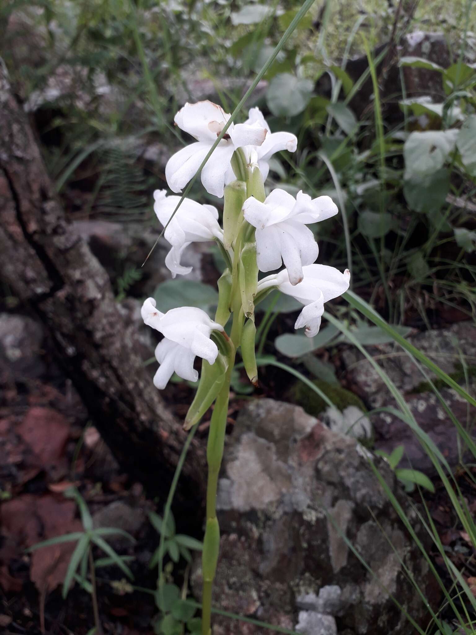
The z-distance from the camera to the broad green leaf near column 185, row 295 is 41 cm.
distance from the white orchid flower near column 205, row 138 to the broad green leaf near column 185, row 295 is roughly 19 cm
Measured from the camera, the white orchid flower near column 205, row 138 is 24 cm away.
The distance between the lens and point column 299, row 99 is 47 cm.
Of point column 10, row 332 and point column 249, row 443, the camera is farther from point column 10, row 332.
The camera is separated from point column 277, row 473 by 37 cm.
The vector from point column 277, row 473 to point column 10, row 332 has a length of 33 cm.
